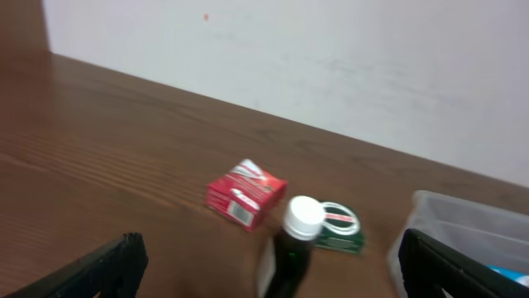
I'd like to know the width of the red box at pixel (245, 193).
72 mm
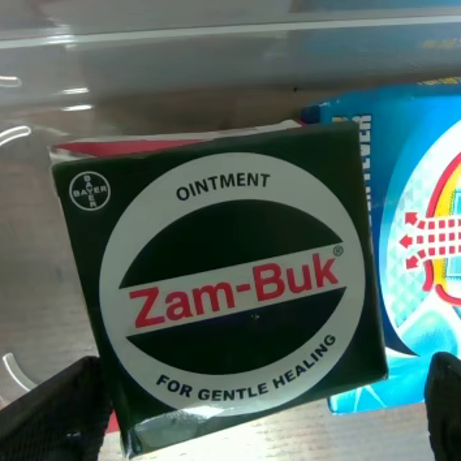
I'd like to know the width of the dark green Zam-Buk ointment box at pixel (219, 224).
58 mm
